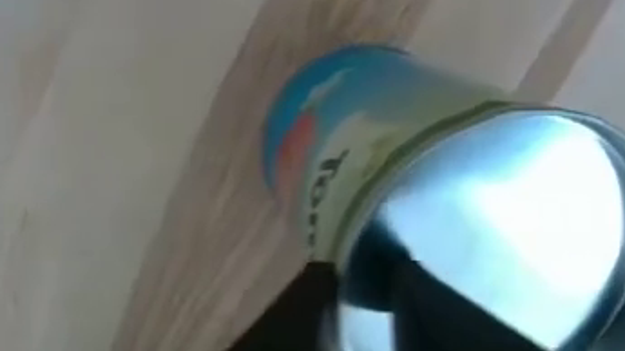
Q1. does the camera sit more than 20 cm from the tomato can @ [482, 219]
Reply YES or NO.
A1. NO

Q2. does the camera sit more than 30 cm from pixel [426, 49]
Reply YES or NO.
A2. NO

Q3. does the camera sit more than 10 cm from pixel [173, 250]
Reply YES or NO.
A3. YES

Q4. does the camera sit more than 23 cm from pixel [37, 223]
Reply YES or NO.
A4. NO

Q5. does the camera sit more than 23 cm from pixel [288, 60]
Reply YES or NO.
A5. NO

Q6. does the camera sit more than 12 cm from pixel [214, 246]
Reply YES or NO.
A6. YES

